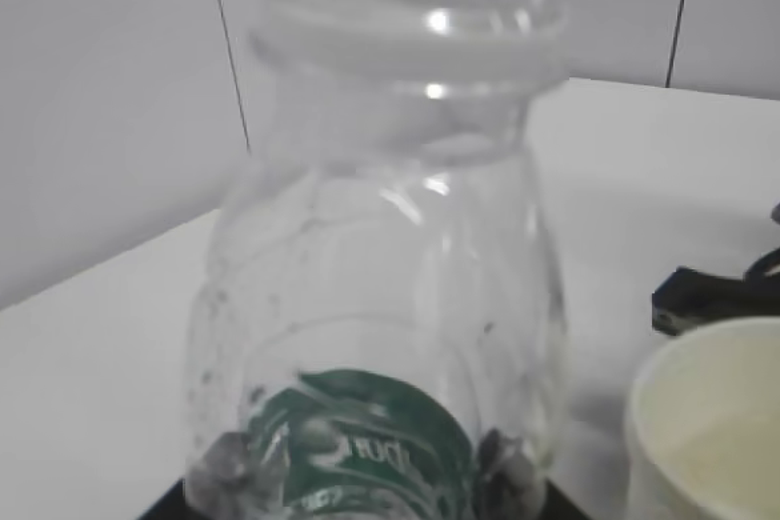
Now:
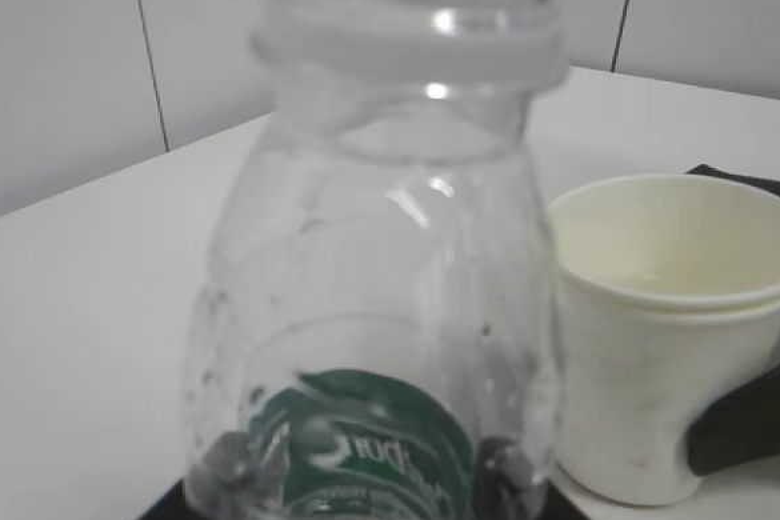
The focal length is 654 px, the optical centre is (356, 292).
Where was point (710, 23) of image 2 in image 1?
[761, 36]
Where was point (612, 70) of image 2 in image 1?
[667, 85]
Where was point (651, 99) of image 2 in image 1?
[705, 113]
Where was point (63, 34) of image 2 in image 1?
[167, 94]
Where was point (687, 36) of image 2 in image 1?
[739, 50]
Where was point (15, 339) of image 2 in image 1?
[150, 361]
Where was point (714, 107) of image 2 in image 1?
[768, 118]
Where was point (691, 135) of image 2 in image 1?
[745, 148]
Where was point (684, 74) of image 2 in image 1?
[738, 85]
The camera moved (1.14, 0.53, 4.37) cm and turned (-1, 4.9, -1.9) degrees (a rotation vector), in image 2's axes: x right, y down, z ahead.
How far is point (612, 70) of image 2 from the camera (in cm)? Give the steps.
In image 1: (667, 85)
Lens distortion: small
Corrected for the turn = (667, 85) rotated by (1, -4.9, 1.9) degrees = (609, 89)
Disparity in y = 89 - 70 = 19 px
Pixels from centre = 89 - 292 = -203 px
Depth = (focal length * move down - pixels from centre * move ahead) / disparity = (654 * 0.53 - (-203) * 4.37) / 19 = (346.62 - (-887.11)) / 19 = 1233.73 / 19 = 64.9 cm
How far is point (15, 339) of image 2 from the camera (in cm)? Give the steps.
In image 1: (150, 361)
Lens distortion: small
Corrected for the turn = (150, 361) rotated by (1, -4.9, 1.9) degrees = (85, 343)
Disparity in x = 85 - 15 = 70 px
Pixels from centre = 85 - 356 = -271 px
Depth = (focal length * move right - pixels from centre * move ahead) / disparity = (654 * 1.14 - (-271) * 4.37) / 70 = (745.56 - (-1184.27)) / 70 = 1929.83 / 70 = 27.6 cm
